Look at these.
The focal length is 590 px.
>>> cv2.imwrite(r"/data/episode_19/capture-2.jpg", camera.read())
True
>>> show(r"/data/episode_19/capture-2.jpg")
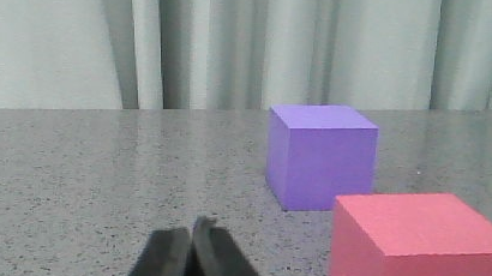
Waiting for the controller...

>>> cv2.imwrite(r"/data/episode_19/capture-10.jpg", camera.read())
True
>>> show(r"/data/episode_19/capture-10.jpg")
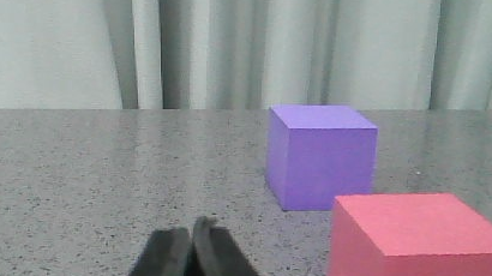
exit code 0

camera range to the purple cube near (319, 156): 39.8 cm
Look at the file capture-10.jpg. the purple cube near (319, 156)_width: 8.1 cm
